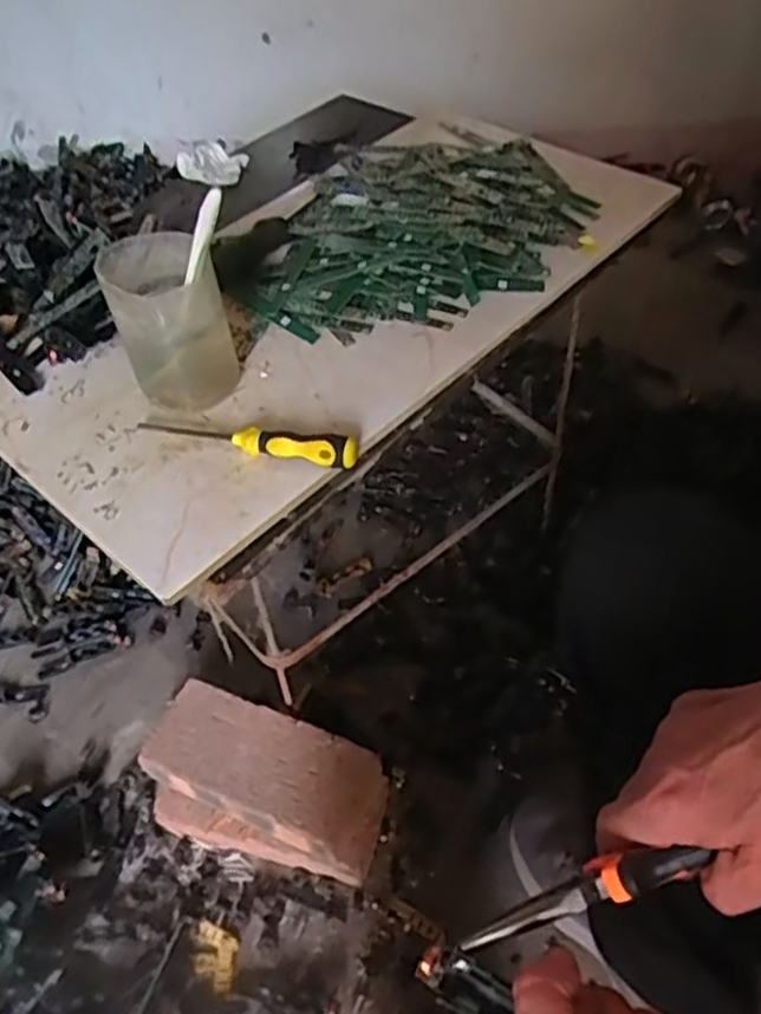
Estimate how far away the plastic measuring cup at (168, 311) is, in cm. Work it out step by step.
Edges: (142, 234), (202, 411)
True span ≈ 13.6 cm
Span in pixels = √((202 - 142)² + (411 - 234)²) = 187 px
Focal length ≈ 800 px
Distance = focal length · true span / span in pixels = 800 · 13.6 / 187 = 58.2 cm
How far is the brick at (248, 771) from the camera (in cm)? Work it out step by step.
Edges: (146, 740), (380, 833)
True span ≈ 26.2 cm
Span in pixels = √((380 - 146)² + (833 - 740)²) = 252 px
Distance = focal length · true span / span in pixels = 800 · 26.2 / 252 = 83.2 cm
